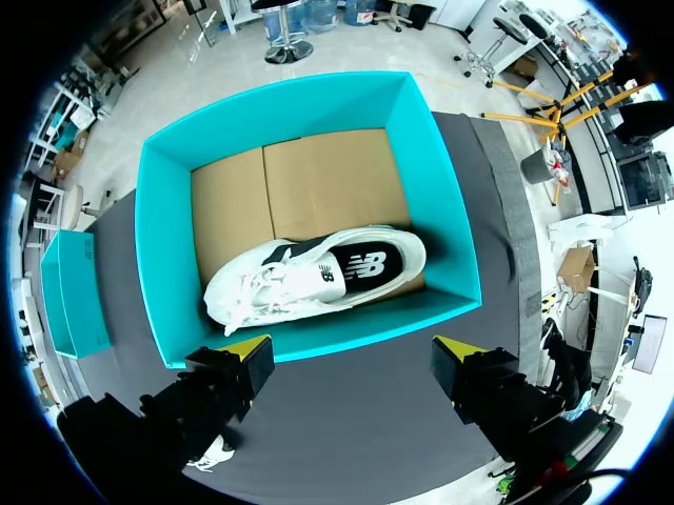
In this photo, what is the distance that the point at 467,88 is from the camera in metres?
1.226

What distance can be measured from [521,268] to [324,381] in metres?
0.444

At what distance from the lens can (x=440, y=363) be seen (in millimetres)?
95

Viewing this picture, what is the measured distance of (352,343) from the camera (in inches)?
7.49

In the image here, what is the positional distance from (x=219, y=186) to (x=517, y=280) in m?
0.588

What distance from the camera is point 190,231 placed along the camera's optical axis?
11.26 inches

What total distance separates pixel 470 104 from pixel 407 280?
177.7 cm

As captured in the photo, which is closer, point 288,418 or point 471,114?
point 288,418

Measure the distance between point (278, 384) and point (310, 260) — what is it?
0.788ft

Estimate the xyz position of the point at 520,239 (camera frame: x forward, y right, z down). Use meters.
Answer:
(0.372, 0.354, -0.042)

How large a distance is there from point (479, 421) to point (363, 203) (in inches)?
12.24

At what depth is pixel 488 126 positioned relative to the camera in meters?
0.371

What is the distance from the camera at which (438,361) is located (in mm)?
98

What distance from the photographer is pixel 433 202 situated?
25.8 centimetres

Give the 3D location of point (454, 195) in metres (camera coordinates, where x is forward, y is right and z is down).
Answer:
(0.209, 0.106, -0.067)

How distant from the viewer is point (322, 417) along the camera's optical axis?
0.320m

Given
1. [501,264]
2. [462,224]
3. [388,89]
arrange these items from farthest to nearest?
[501,264] > [388,89] > [462,224]

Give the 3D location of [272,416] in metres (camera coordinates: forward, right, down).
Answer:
(0.310, -0.149, 0.288)

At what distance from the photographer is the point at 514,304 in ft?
1.203

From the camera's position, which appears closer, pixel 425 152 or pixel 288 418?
pixel 425 152

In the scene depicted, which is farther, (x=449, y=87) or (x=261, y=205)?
(x=449, y=87)

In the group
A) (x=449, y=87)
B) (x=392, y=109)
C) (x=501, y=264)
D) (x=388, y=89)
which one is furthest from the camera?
(x=449, y=87)

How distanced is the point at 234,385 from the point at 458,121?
51.9 centimetres
